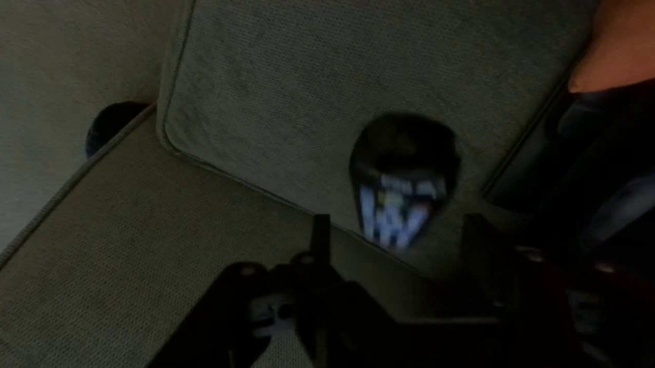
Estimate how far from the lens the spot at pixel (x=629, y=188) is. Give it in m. Roughly 0.279 m.
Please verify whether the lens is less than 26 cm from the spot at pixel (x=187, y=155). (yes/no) No.
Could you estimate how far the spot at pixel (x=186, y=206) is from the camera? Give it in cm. It's roughly 37.6 cm from the lens.
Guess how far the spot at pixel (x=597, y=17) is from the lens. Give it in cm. Approximately 20.7 cm.
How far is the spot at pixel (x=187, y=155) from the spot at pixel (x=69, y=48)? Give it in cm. Looks like 62.2 cm.
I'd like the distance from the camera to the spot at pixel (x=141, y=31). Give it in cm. Approximately 76.2 cm.
